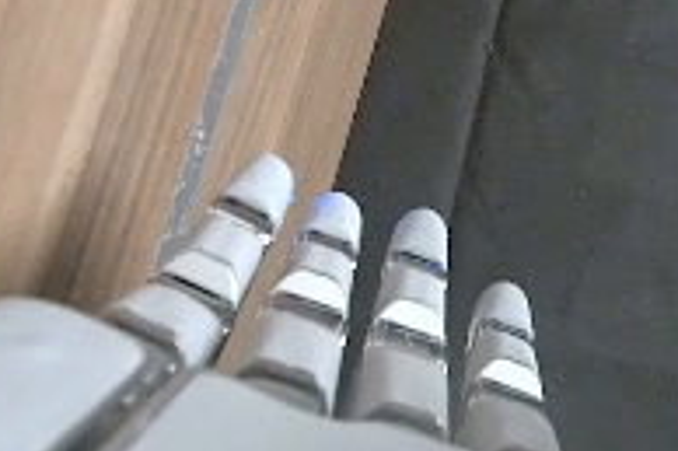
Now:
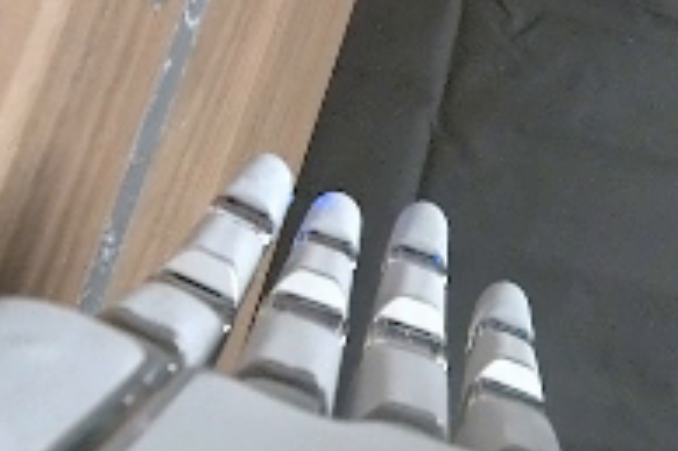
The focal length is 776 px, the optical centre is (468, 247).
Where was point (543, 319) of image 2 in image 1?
[600, 241]
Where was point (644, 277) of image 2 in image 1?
out of view
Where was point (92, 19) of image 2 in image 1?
out of view
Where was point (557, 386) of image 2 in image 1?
[611, 316]
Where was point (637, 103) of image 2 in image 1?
out of view
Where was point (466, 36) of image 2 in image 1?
out of view
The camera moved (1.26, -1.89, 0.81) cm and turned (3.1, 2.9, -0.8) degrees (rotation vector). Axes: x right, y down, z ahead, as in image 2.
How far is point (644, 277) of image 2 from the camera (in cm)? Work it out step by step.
Match in image 1: out of view, so can't triangulate
Depth by eye ≈ 54.0 cm
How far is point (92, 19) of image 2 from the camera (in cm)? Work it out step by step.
Match in image 1: out of view, so can't triangulate
Depth by eye ≈ 20.4 cm
